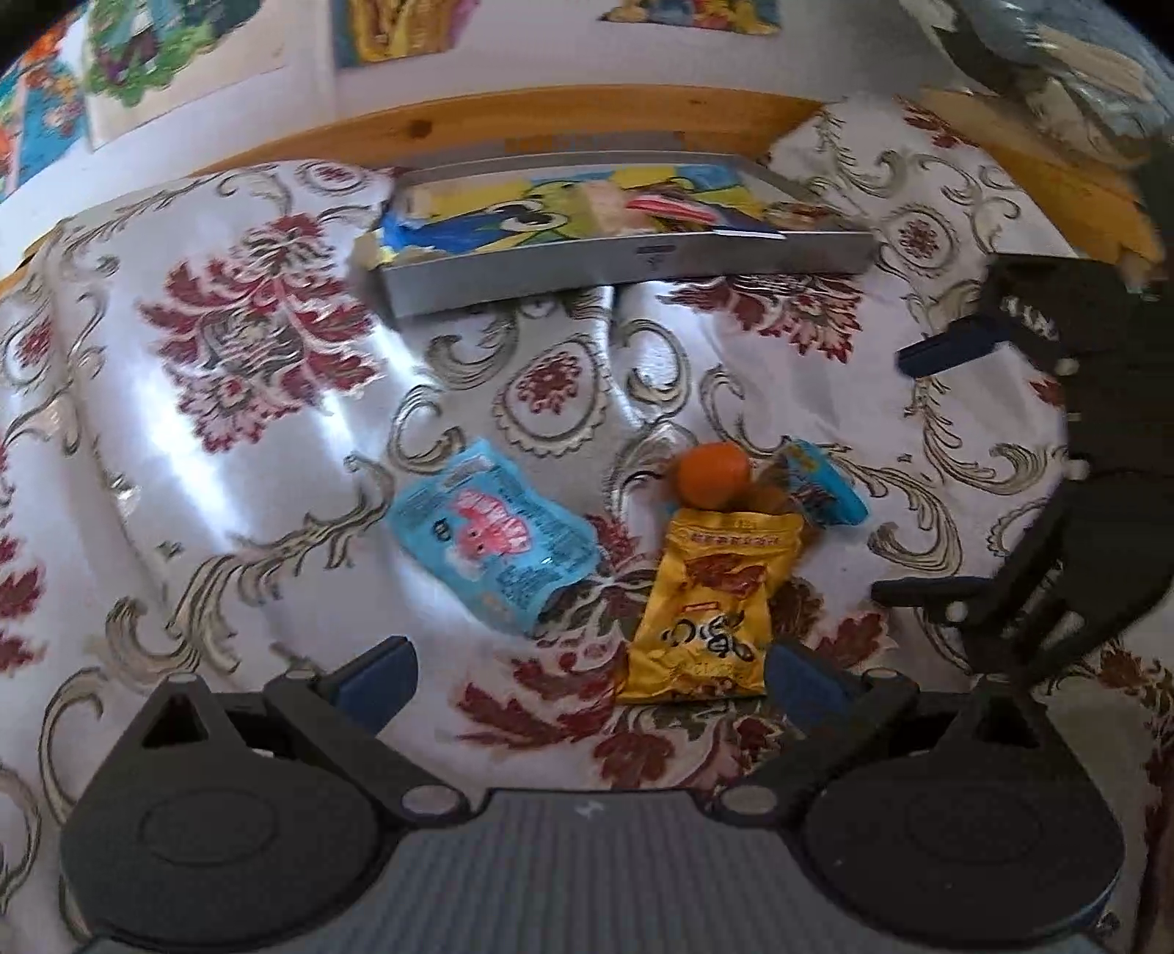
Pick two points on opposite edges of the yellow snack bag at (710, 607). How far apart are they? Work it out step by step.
True size: about 5.1 cm
Edge pixels: (650, 593), (771, 623)
Size in pixels = sqrt((771 - 650)^2 + (623 - 593)^2) = 125 px
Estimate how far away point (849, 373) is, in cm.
30.8
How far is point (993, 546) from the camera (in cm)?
22.3
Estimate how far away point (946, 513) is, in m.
0.245
